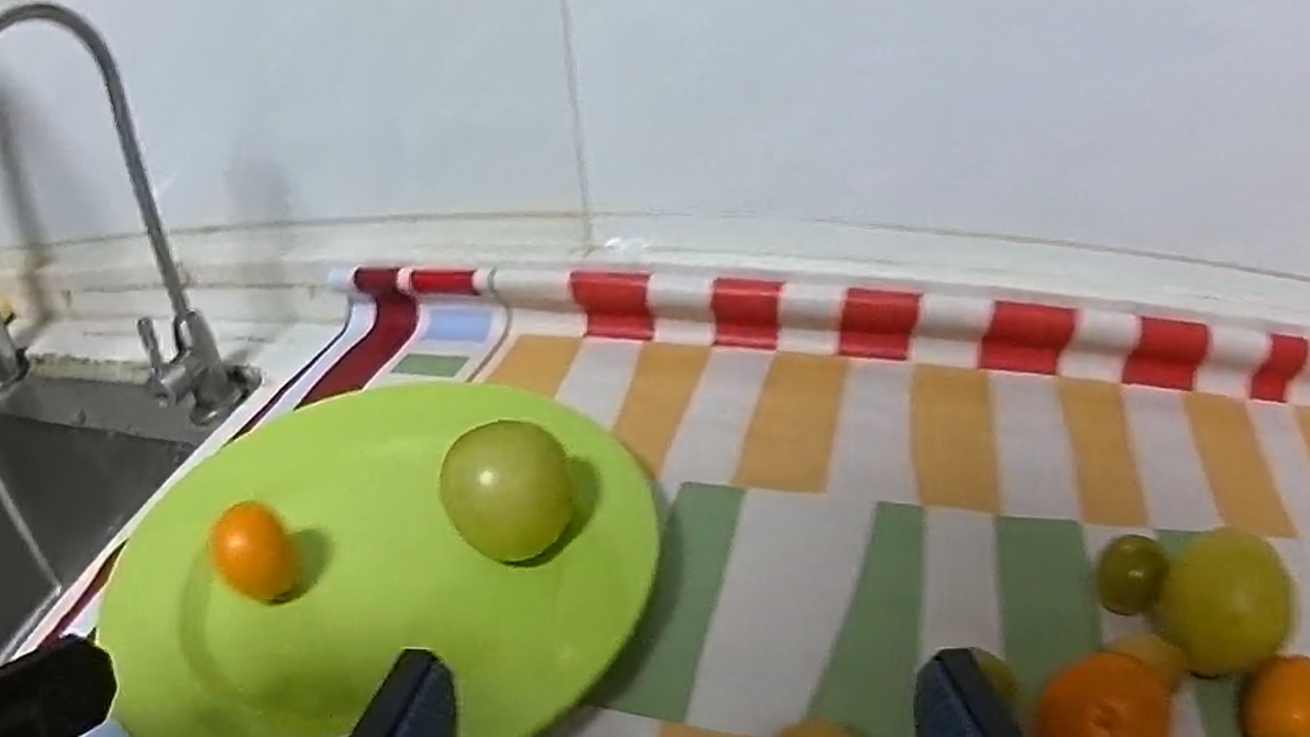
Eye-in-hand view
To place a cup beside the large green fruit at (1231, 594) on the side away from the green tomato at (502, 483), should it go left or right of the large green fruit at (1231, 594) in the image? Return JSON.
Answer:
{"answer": "right"}
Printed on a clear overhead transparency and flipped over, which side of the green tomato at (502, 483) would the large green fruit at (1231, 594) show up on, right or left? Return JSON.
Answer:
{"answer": "left"}
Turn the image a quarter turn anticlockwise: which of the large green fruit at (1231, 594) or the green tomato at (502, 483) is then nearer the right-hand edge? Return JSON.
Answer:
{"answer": "the large green fruit"}
